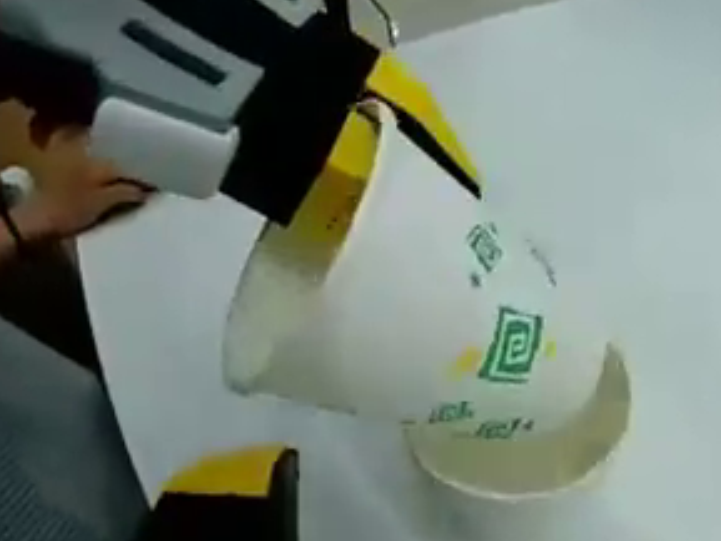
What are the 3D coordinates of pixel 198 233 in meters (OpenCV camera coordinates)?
(-0.132, -0.026, 0.410)

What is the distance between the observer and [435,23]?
267.3 cm

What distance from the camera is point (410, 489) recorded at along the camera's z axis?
240mm

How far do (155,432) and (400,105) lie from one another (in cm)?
24.6

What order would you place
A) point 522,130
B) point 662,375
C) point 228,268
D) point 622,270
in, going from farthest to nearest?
point 522,130 → point 228,268 → point 622,270 → point 662,375

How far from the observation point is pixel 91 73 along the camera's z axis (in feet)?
0.302

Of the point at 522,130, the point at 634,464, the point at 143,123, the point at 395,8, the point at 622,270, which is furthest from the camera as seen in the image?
the point at 395,8

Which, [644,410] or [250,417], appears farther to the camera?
[250,417]

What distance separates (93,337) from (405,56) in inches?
18.49

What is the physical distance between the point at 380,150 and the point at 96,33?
6.7 cm

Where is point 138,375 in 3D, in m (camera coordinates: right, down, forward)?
(-0.148, 0.069, 0.318)

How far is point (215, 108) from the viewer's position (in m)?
0.101

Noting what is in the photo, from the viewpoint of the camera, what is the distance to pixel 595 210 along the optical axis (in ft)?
1.163

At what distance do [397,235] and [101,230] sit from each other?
0.417 m

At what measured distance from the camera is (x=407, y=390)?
11.8cm

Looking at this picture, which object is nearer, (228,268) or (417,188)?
(417,188)

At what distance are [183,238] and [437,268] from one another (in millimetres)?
341

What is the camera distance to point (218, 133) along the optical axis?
0.102 metres

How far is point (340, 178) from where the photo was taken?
11.0 cm

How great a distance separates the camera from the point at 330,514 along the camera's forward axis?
0.780 feet

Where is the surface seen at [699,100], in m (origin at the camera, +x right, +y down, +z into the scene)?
(0.353, -0.179, 0.449)

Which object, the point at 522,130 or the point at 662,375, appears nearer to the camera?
the point at 662,375

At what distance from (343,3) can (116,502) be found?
648 millimetres
